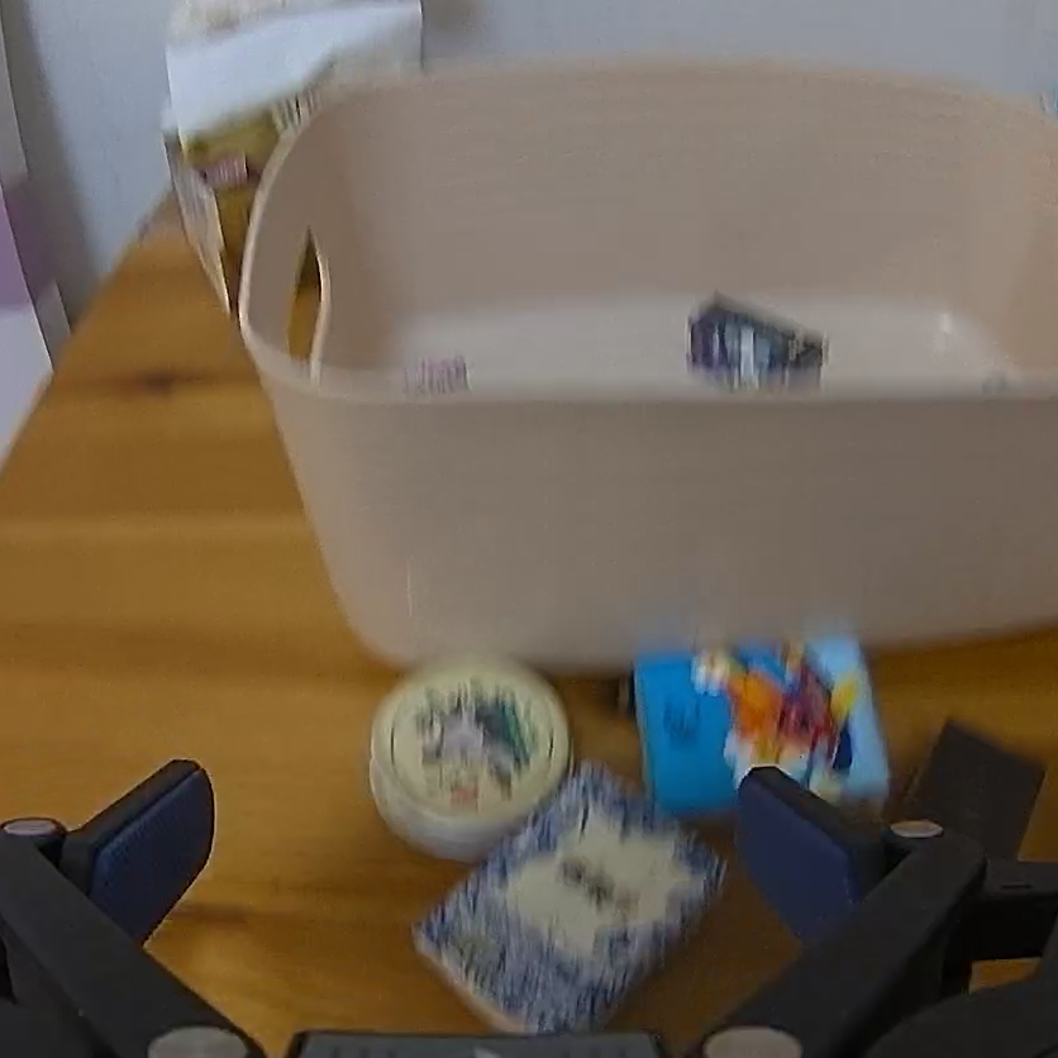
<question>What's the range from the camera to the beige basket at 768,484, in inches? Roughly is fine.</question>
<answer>8 inches</answer>
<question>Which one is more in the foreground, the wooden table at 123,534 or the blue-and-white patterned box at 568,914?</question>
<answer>the blue-and-white patterned box</answer>
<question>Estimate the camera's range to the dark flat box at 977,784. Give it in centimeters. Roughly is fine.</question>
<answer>21 centimeters</answer>
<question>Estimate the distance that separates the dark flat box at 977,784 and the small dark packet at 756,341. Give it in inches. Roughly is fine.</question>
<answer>8 inches</answer>
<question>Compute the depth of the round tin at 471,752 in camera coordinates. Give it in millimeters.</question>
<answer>242 millimeters</answer>
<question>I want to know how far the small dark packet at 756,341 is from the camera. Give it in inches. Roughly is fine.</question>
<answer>14 inches</answer>
